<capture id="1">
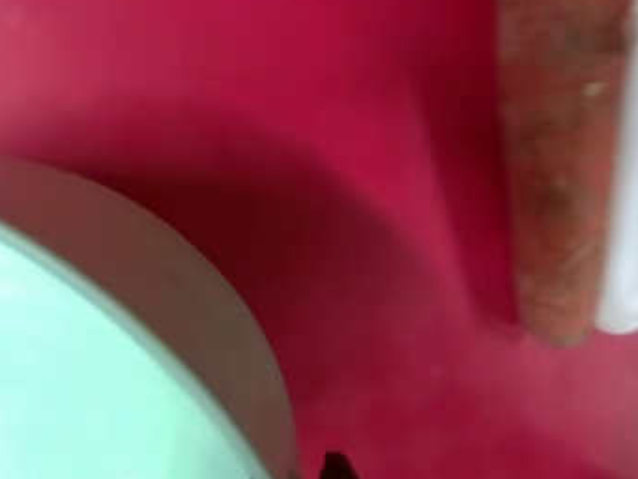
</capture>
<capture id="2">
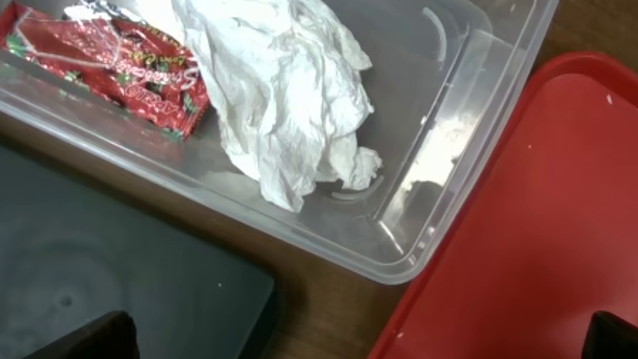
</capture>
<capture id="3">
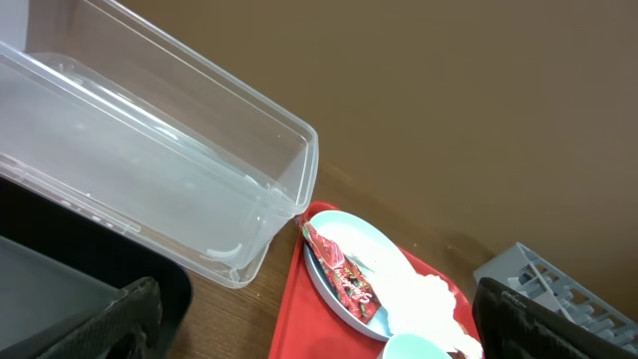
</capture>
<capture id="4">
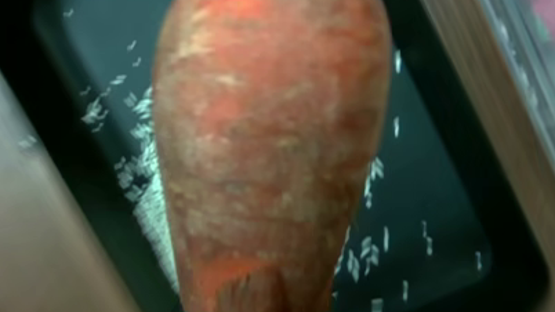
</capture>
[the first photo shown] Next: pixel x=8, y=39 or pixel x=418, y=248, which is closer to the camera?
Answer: Pixel x=8, y=39
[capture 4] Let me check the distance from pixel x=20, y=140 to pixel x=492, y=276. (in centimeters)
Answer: 27.7 cm
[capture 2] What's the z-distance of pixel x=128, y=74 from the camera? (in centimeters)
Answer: 30.8 cm
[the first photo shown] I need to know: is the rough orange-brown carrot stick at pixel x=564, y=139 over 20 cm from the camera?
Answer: Nope
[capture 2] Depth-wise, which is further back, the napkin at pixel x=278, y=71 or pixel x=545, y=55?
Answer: Pixel x=545, y=55
